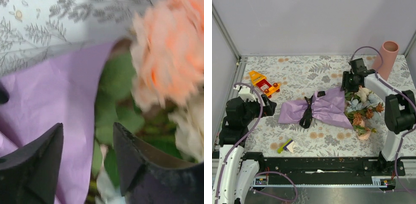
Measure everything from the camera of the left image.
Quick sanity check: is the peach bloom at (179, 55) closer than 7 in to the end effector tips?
yes

